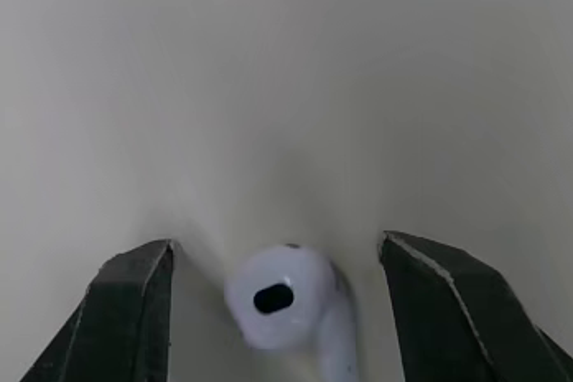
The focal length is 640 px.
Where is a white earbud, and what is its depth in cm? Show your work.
Position in the image: (287, 297)
Edge pixels: (244, 263), (356, 360)
Size in the image = sqrt((356 - 244)**2 + (360 - 263)**2) = 148 px
Actual size ~ 2.3 cm
Depth = focal length * actual size / size in the image = 640 * 2.3 / 148 = 9.9 cm
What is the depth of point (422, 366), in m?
0.080
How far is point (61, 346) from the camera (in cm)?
7.1
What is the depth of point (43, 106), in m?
0.099
